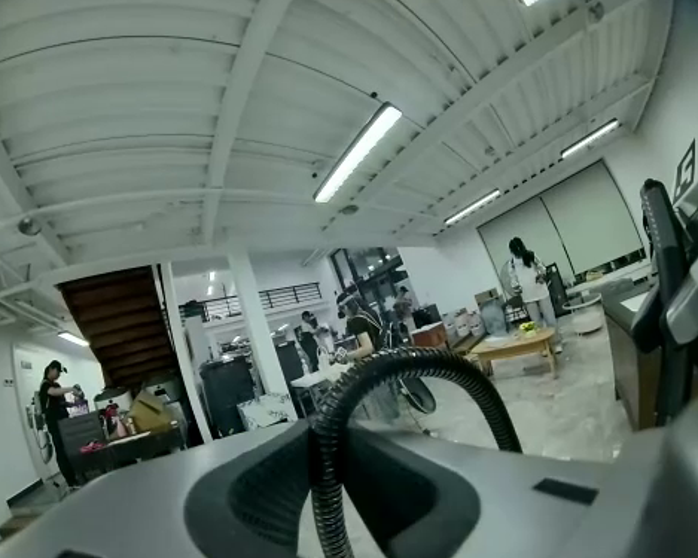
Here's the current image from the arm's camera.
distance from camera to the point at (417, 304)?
Approximately 647.1 cm
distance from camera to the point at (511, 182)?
Approximately 423.1 cm
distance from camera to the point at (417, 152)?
Approximately 234.7 cm
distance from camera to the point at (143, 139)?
Approximately 111.0 cm
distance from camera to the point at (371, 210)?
Approximately 358.3 cm
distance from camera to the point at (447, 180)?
Approximately 345.5 cm
